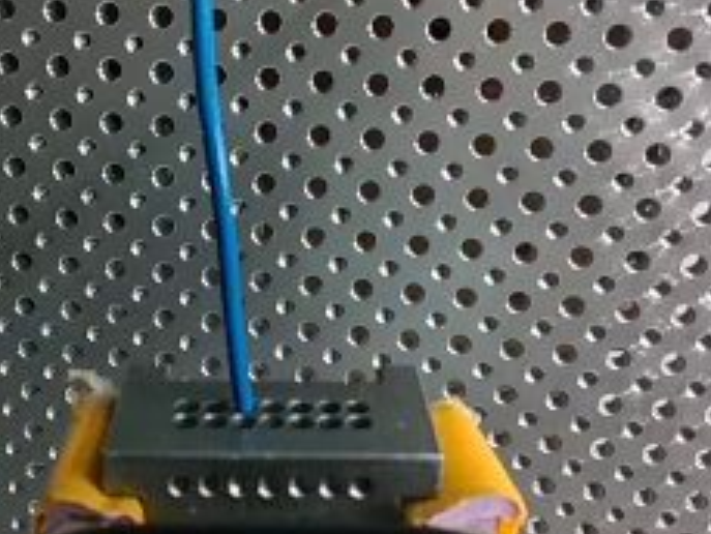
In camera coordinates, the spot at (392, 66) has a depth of 341 millimeters.
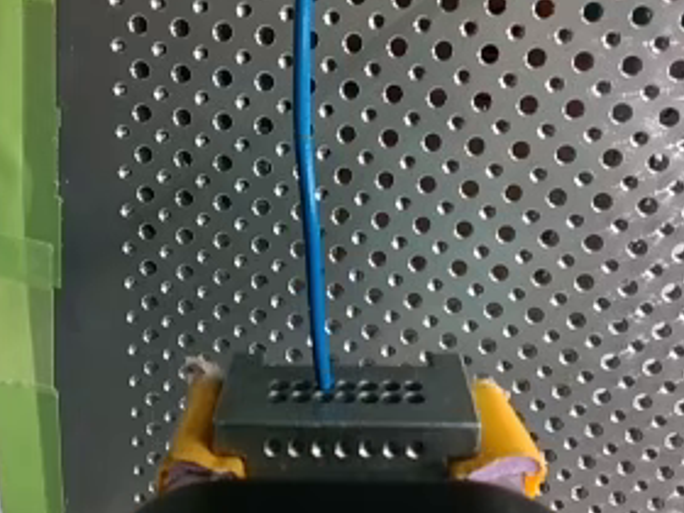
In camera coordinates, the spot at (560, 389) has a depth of 381 millimeters.
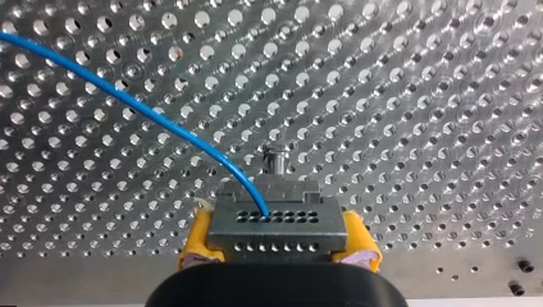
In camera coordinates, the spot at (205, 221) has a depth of 129 millimeters.
